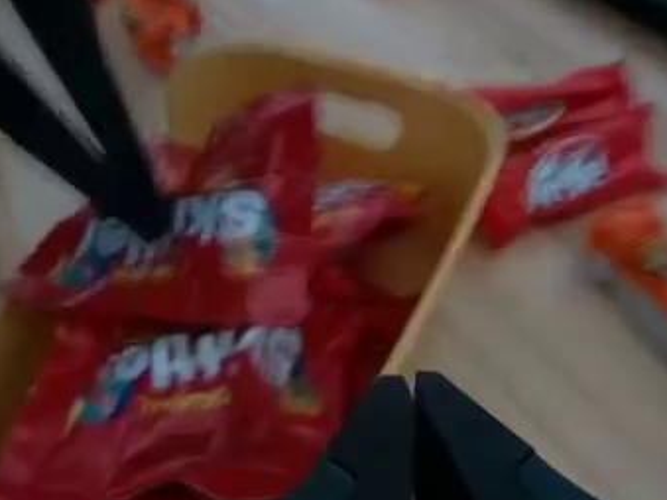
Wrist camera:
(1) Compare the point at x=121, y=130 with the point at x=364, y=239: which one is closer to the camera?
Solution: The point at x=121, y=130
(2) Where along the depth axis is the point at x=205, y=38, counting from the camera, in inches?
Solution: 12.9in
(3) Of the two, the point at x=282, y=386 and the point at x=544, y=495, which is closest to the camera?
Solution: The point at x=544, y=495
